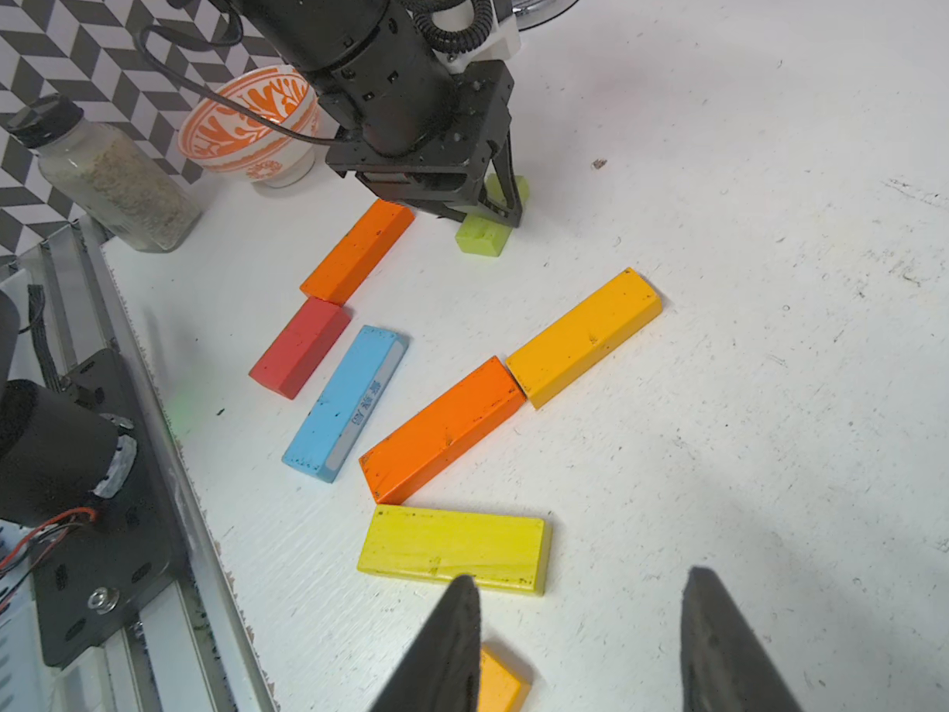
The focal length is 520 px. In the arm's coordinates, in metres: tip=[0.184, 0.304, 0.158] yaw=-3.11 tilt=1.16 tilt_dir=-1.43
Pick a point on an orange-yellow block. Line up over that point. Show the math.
Orange-yellow block: pixel (565, 350)
Where the gripper would land: (629, 678)
Gap right in the image ≈ -0.019 m
Gap up in the image ≈ 0.134 m
Image right, in the arm's axes = (cos(yaw), sin(yaw)) = (cos(-3.11), sin(-3.11)) = (-1.000, -0.032)
Image up, in the arm's axes = (-sin(yaw), cos(yaw)) = (0.032, -1.000)
Move = gap right · image right + gap up · image up = -0.019 · (-1.000, -0.032) + 0.134 · (0.032, -1.000) = (0.023, -0.133) m
Target = tip + move = (0.184, 0.304) + (0.023, -0.133) = (0.207, 0.171) m
Distance to move = √(0.023² + (-0.133)²) = 0.135 m
Lined up before the move (within 0.02 m)? 0.135 ≥ 0.02, so no
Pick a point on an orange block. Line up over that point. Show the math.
Orange block: pixel (477, 405)
Where the gripper would land: (629, 678)
Gap right in the image ≈ -0.067 m
Gap up in the image ≈ 0.110 m
Image right, in the arm's axes = (cos(yaw), sin(yaw)) = (cos(-3.11), sin(-3.11)) = (-1.000, -0.032)
Image up, in the arm's axes = (-sin(yaw), cos(yaw)) = (0.032, -1.000)
Move = gap right · image right + gap up · image up = -0.067 · (-1.000, -0.032) + 0.110 · (0.032, -1.000) = (0.071, -0.108) m
Target = tip + move = (0.184, 0.304) + (0.071, -0.108) = (0.255, 0.196) m
Distance to move = √(0.071² + (-0.108)²) = 0.129 m
Lined up before the move (within 0.02 m)? 0.129 ≥ 0.02, so no
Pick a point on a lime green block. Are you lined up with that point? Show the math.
Lime green block: pixel (482, 237)
Where the gripper would land: (629, 678)
Gap right in the image ≈ -0.070 m
Gap up in the image ≈ 0.219 m
Image right, in the arm's axes = (cos(yaw), sin(yaw)) = (cos(-3.11), sin(-3.11)) = (-1.000, -0.032)
Image up, in the arm's axes = (-sin(yaw), cos(yaw)) = (0.032, -1.000)
Move = gap right · image right + gap up · image up = -0.070 · (-1.000, -0.032) + 0.219 · (0.032, -1.000) = (0.077, -0.217) m
Target = tip + move = (0.184, 0.304) + (0.077, -0.217) = (0.261, 0.087) m
Distance to move = √(0.077² + (-0.217)²) = 0.230 m
Lined up (within 0.02 m)? 0.230 ≥ 0.02, so no
